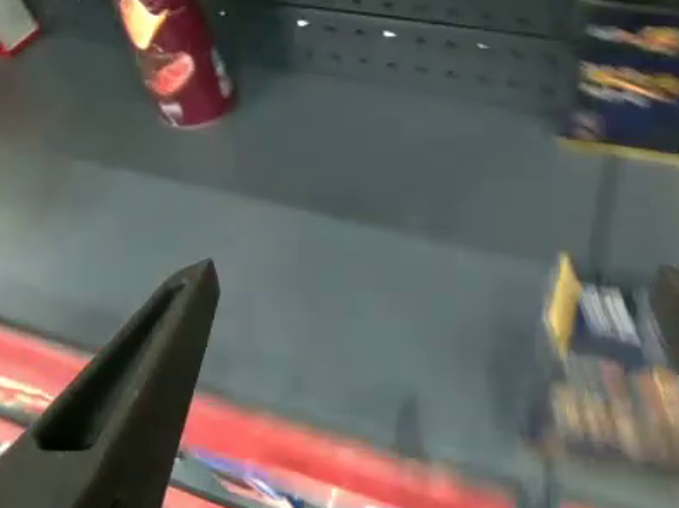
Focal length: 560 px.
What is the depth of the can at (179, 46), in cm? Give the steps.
Real size ≈ 5.6 cm
Opposite edges: (139, 64), (209, 34)
Size in the image = √((209 − 139)² + (64 − 34)²) = 76 px
Distance = focal length × real size / size in the image = 560 × 5.6 / 76 = 41.3 cm
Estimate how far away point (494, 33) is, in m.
0.41
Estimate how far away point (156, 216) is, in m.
0.39
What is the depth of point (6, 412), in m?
0.75
